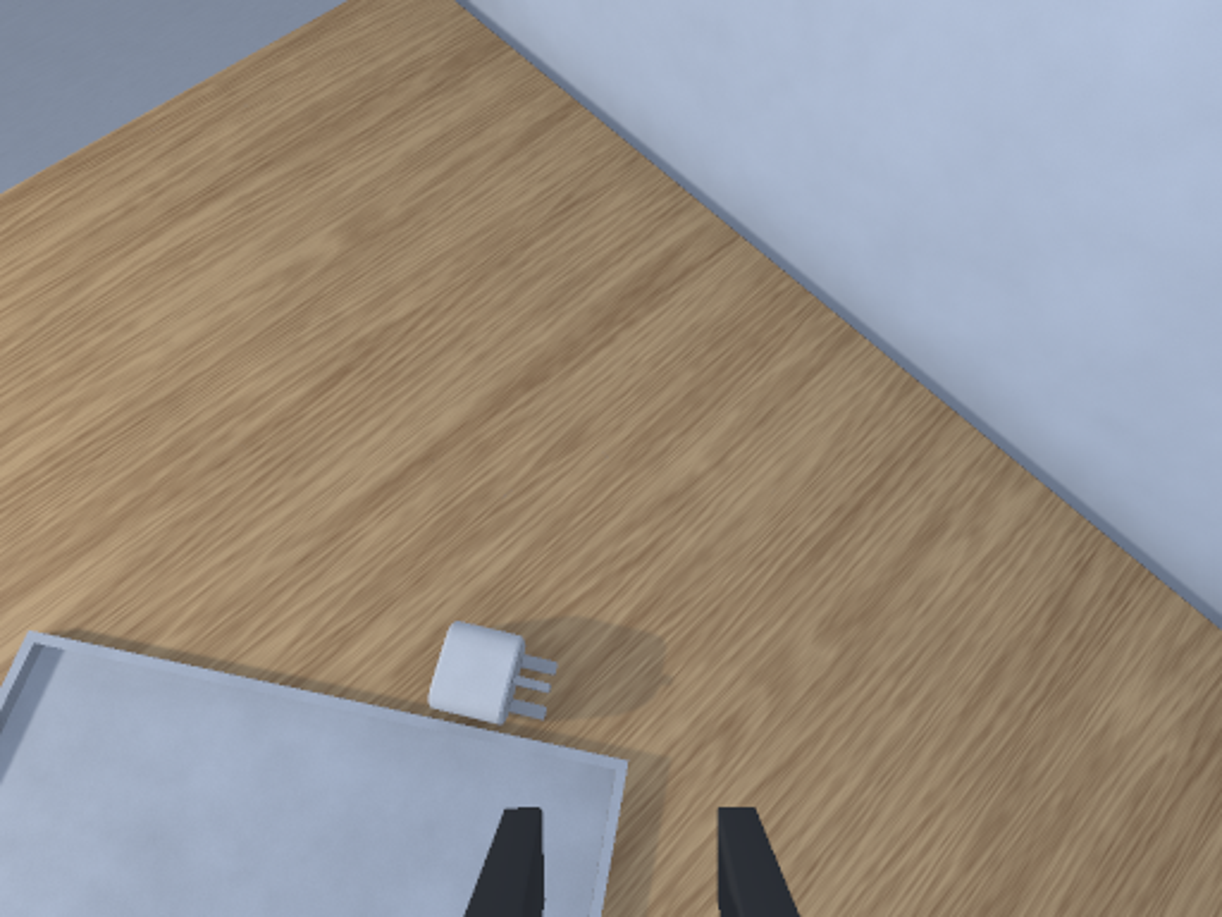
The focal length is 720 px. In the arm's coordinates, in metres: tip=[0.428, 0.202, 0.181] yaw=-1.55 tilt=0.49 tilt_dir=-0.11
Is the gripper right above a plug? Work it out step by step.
Plug: at (485, 674)
Spot straight below the gripper: (599, 793)
Gap right in the picture: about -0.055 m
Gap up in the picture: about 0.053 m
Picture right, in the arm's axes = (cos(yaw), sin(yaw)) = (cos(-1.55), sin(-1.55)) = (0.021, -1.000)
Picture up, in the arm's axes = (-sin(yaw), cos(yaw)) = (1.000, 0.021)
Move = gap right * picture right + gap up * picture up = -0.055 * (0.021, -1.000) + 0.053 * (1.000, 0.021) = (0.052, 0.056) m
Target = tip + move = (0.428, 0.202) + (0.052, 0.056) = (0.480, 0.258) m
Distance to move = sqrt(0.052^2 + 0.056^2) = 0.076 m
Lined up (within 0.02 m)? 0.076 >= 0.02, so no
